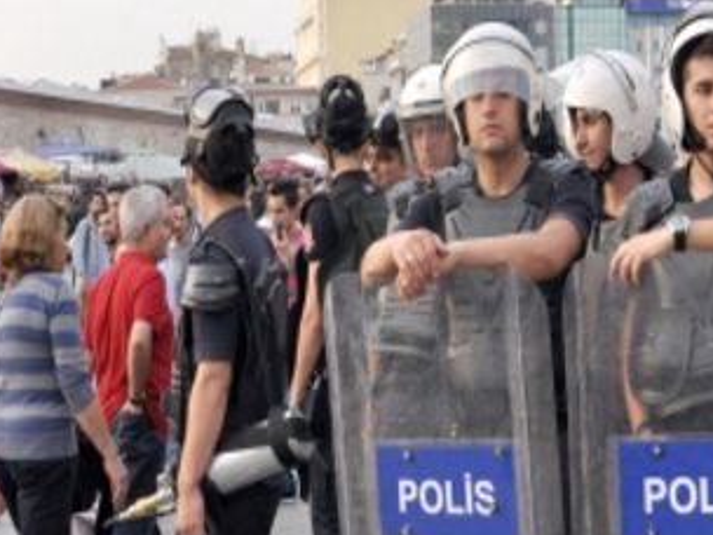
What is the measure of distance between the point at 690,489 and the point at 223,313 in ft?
4.79

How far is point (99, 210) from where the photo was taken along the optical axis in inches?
517

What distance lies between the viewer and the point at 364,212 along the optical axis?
4.79m

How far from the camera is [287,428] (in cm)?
367

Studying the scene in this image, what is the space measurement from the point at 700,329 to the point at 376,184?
98.4 inches

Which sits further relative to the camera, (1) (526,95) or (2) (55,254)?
(2) (55,254)

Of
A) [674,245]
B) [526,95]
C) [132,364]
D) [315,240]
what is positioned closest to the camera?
[674,245]

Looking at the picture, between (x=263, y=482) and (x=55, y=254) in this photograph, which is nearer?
(x=263, y=482)

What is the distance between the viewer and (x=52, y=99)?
55.6 m

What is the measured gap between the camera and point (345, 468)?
130 inches

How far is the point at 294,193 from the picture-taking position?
372 inches

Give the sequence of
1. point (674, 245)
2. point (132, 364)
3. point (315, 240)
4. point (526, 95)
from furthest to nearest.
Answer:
1. point (132, 364)
2. point (315, 240)
3. point (526, 95)
4. point (674, 245)

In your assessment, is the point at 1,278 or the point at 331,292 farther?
the point at 1,278

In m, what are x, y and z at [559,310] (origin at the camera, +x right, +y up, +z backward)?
(0.49, -0.11, -3.36)

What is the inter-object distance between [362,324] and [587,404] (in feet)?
1.85

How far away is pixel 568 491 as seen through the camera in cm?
315

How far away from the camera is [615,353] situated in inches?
118

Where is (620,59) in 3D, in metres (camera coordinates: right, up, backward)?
(0.86, 0.68, -4.55)

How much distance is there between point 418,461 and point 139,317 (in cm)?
288

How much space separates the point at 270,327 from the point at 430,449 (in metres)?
0.99

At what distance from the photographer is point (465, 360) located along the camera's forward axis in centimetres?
313

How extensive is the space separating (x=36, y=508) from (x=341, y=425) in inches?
78.8

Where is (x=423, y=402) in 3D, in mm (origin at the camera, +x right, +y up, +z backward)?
(152, -307, -3158)
